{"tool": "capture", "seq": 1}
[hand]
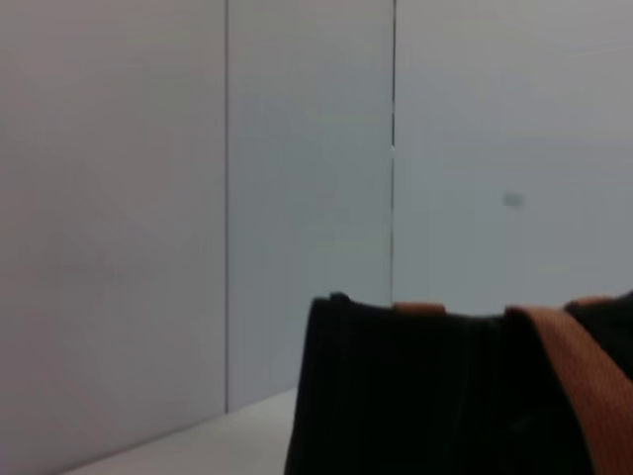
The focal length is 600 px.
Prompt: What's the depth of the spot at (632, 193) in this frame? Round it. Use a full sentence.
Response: The image puts the spot at (632, 193) at a depth of 93 centimeters.

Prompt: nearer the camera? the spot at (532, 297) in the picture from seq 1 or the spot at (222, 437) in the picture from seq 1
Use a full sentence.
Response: Between the spot at (532, 297) in the picture from seq 1 and the spot at (222, 437) in the picture from seq 1, the one that comes first in depth is the spot at (222, 437) in the picture from seq 1.

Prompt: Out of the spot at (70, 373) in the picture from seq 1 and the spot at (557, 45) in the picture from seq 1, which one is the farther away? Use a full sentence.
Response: Ranking the spot at (70, 373) in the picture from seq 1 and the spot at (557, 45) in the picture from seq 1 by depth, the farther comes out as the spot at (557, 45) in the picture from seq 1.

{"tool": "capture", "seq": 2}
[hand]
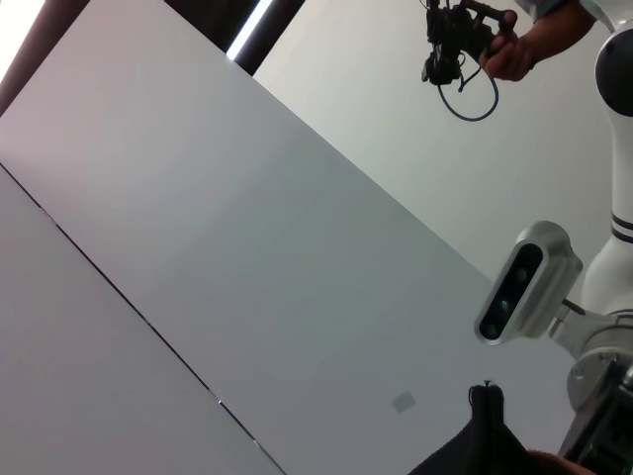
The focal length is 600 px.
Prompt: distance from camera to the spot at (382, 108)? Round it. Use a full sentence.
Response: From the lens, the spot at (382, 108) is about 207 centimeters away.

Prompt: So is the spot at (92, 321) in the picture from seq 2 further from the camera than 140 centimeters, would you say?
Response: No.

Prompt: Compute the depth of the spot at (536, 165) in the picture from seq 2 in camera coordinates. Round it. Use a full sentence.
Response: The spot at (536, 165) in the picture from seq 2 lies at roughly 189 centimeters from the camera.

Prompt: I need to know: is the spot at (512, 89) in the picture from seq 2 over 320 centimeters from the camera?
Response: No.

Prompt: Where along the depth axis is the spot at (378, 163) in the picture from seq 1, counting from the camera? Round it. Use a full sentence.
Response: From the lens, the spot at (378, 163) in the picture from seq 1 is about 105 centimeters away.

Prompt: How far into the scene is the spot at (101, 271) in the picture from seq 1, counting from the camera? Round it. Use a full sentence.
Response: Measured from the camera, the spot at (101, 271) in the picture from seq 1 is 60 centimeters away.

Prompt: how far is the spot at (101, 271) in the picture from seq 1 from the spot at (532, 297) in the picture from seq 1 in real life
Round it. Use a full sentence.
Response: The spot at (532, 297) in the picture from seq 1 and the spot at (101, 271) in the picture from seq 1 are 69 centimeters apart.

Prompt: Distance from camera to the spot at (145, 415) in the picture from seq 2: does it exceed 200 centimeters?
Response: No.

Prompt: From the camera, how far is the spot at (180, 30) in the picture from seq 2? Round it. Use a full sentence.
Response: The range from the camera to the spot at (180, 30) in the picture from seq 2 is 109 centimeters.

